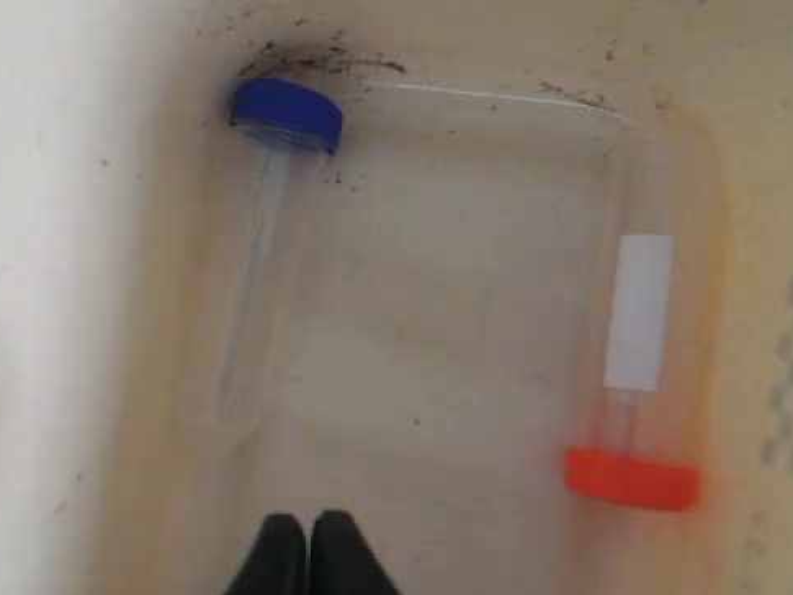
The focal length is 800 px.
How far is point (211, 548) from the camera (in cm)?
26.7
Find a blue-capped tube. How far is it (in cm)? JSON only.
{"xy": [282, 115], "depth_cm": 23.3}
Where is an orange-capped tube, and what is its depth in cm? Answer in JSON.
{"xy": [636, 479], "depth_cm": 22.5}
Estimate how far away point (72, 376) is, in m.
0.196
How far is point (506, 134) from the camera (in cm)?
25.1
